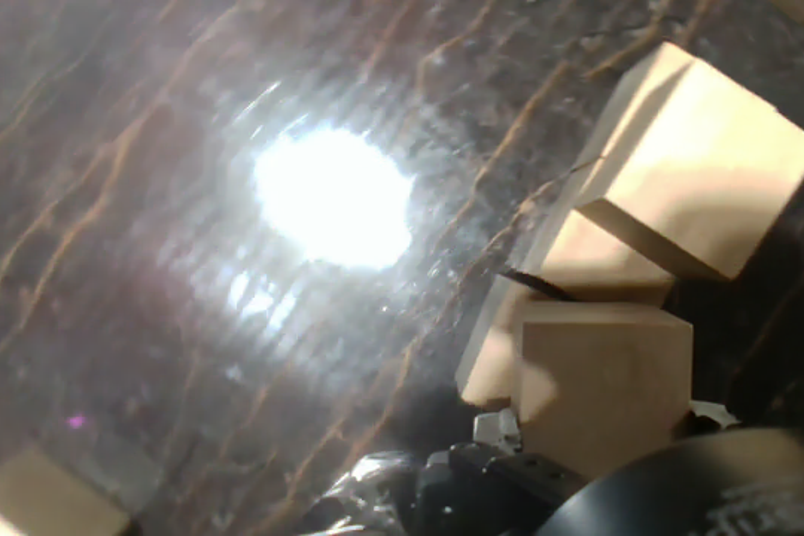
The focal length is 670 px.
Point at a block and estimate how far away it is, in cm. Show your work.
Location: (603, 372)
Edges: (514, 388), (690, 392)
Span in the image = √((690 − 514)² + (392 − 388)²) = 176 px
True span ≈ 4.6 cm
Depth = focal length × true span / span in the image = 670 × 4.6 / 176 = 17.5 cm
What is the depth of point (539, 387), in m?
0.179
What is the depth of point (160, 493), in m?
0.287
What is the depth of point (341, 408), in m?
0.293
